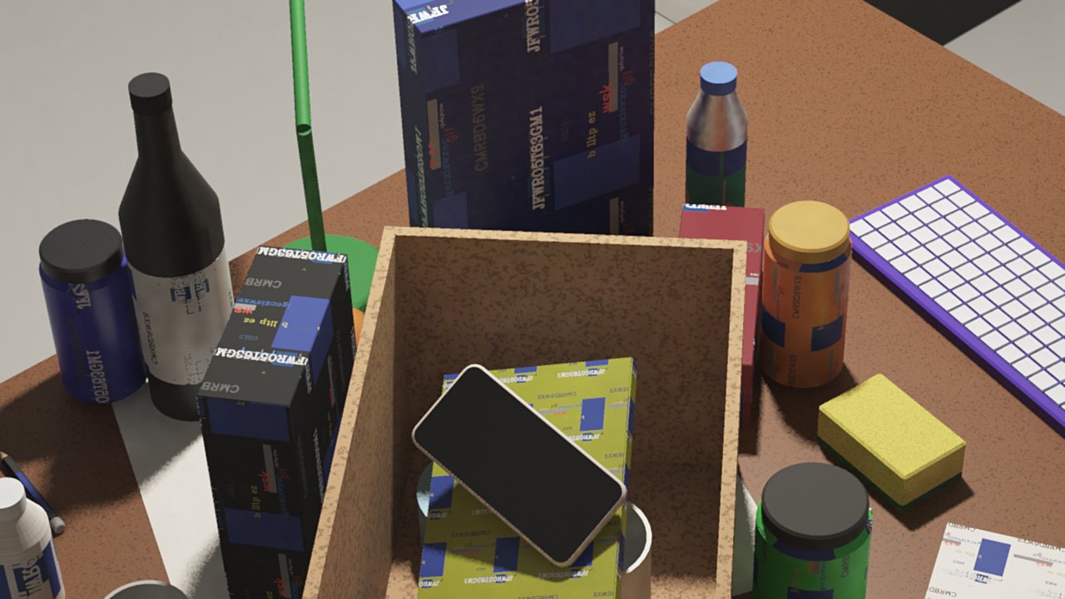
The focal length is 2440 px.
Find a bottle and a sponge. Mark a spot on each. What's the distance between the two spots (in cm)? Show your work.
Bottle: pixel (716, 141), depth ≈ 201.0 cm
Sponge: pixel (890, 442), depth ≈ 183.2 cm
Difference across the image ≈ 26.5 cm
Depth difference = 201.0 - 183.2 = 17.8 cm
Total distance = √(difference across the image² + depth difference²) = √(26.5² + 17.8²) = 31.9 cm
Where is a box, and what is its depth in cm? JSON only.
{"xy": [277, 416], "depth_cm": 163.6}
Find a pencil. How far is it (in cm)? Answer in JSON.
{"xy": [32, 492], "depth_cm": 185.7}
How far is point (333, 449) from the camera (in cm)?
176.4
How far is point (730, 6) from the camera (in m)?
2.335
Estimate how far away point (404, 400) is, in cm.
183.1
